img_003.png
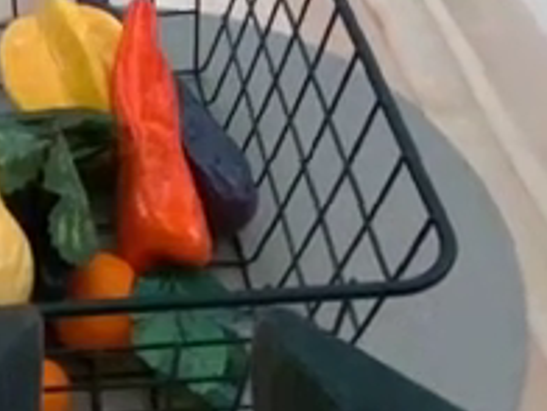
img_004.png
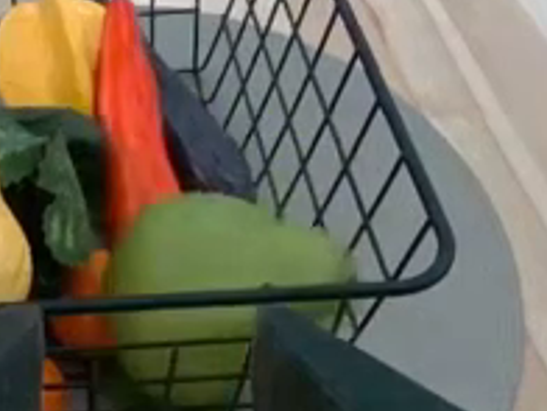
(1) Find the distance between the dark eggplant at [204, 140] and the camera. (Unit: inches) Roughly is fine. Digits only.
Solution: 17
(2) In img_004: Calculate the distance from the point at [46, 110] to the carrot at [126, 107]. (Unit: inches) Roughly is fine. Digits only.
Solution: 2
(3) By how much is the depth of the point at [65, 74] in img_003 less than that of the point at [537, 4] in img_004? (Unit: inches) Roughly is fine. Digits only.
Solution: 8
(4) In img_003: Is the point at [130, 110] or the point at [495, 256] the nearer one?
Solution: point at [130, 110]
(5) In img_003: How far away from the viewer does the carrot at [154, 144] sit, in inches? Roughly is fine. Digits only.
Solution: 15
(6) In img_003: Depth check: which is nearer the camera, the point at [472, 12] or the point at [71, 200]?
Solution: point at [71, 200]
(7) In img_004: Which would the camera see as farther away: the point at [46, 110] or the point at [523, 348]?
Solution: point at [523, 348]
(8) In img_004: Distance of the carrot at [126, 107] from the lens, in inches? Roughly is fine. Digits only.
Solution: 16
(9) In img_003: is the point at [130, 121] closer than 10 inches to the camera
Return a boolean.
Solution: False
